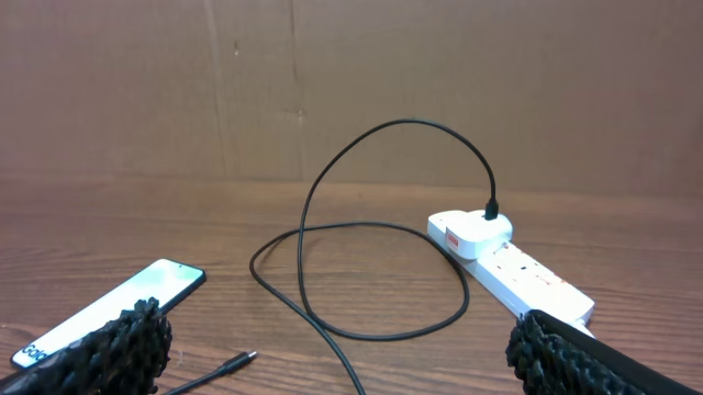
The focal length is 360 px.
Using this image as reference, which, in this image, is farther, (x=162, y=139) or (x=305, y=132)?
(x=162, y=139)

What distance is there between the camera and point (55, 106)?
26.29 inches

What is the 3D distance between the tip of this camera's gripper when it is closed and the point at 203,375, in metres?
0.257

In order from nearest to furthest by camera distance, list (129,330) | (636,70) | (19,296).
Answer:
(129,330)
(19,296)
(636,70)

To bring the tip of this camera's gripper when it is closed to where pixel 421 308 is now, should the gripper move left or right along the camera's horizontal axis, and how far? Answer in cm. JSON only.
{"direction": "right", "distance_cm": 7.4}

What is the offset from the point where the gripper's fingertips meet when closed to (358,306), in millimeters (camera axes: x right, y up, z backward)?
(11, -78, -268)

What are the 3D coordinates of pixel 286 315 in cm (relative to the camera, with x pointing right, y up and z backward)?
(-6.1, -11.9, -35.3)

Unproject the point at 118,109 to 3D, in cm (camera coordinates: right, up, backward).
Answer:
(-42.4, 16.0, -65.2)

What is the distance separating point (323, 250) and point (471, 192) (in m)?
0.288

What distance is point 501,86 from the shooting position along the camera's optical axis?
0.545m

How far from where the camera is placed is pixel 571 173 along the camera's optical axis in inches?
23.09

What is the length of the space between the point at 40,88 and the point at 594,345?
34.79 inches

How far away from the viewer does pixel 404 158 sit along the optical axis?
24.25 inches

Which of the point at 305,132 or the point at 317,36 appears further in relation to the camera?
the point at 305,132

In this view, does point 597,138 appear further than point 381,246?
Yes

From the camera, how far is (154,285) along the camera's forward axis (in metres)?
0.385

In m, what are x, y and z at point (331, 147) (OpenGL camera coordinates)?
(-0.030, 0.085, -0.626)

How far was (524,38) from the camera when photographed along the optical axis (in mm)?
514

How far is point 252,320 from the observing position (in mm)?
346

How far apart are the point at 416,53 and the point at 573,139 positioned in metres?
0.286

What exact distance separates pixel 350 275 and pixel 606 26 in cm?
49.3

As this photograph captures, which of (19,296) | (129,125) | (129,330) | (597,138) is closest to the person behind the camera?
(129,330)

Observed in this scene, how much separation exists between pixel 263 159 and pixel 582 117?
533mm

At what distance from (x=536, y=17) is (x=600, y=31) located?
0.297 ft

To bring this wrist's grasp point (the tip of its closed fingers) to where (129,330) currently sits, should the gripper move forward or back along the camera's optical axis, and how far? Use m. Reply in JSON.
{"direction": "back", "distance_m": 0.017}

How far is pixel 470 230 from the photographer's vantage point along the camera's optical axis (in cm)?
38.6

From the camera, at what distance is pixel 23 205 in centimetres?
58.6
